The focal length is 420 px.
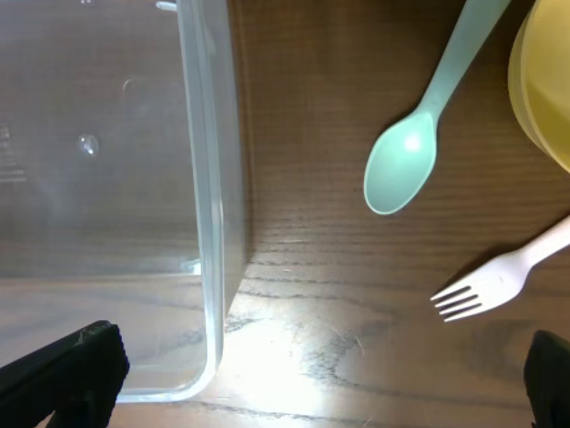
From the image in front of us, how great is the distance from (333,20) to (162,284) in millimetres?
178

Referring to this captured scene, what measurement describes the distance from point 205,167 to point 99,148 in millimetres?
62

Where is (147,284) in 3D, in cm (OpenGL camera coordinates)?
(-8.2, -4.2, -25.8)

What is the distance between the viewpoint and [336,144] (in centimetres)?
22.9

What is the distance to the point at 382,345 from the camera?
24.8 cm

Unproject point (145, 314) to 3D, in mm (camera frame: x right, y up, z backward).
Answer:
(-83, -61, -262)

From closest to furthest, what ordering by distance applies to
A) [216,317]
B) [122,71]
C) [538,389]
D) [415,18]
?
[538,389], [415,18], [122,71], [216,317]

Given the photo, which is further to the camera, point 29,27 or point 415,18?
point 29,27

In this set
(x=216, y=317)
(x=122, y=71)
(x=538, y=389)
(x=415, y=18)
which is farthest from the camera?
(x=216, y=317)

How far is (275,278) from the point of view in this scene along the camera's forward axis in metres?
0.248

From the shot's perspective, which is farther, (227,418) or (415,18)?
(227,418)

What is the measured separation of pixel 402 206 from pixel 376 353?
0.302 feet

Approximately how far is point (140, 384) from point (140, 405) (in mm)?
15

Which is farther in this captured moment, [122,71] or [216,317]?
[216,317]

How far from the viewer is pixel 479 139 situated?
218mm

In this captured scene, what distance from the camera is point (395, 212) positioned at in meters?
0.232

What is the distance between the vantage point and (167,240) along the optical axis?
0.252m

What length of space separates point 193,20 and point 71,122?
9.0 cm

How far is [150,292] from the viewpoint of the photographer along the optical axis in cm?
25.9

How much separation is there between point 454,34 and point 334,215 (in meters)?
0.113

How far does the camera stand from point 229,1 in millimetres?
222

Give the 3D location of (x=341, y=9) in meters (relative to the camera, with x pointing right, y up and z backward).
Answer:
(0.030, 0.106, -0.215)

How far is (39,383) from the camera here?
2.94 inches
